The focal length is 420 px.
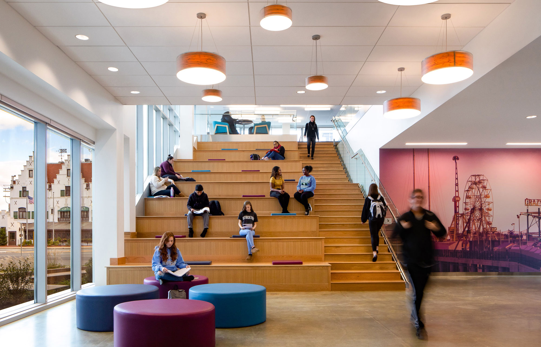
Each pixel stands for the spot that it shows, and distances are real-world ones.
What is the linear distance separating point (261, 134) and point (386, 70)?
10511mm

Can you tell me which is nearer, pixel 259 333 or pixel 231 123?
pixel 259 333

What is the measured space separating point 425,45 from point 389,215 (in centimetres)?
461

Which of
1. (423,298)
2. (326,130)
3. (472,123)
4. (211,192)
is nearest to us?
(423,298)

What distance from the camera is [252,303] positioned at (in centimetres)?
554

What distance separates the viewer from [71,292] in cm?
785

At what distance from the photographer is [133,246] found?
923cm

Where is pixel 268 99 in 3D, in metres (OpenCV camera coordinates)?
(-0.04, -1.62, 9.30)

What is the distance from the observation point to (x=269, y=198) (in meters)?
11.0

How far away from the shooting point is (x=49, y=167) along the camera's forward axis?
7.12 meters

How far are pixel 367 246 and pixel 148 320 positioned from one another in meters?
6.63

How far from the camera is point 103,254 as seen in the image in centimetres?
865

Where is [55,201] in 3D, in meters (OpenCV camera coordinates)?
(-3.74, 0.49, 7.35)

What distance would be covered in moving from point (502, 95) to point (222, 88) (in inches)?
197

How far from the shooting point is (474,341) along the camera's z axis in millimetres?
4922

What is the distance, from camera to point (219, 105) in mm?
9648

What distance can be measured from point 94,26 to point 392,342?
18.0 feet

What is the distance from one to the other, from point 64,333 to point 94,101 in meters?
4.10

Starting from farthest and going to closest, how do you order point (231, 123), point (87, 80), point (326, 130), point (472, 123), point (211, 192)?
point (326, 130) → point (231, 123) → point (211, 192) → point (472, 123) → point (87, 80)

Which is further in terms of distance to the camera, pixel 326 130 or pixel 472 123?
pixel 326 130

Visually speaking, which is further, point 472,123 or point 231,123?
point 231,123

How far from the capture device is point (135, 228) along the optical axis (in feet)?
32.7

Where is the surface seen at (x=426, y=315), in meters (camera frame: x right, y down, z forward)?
(2.32, 2.11, 6.29)
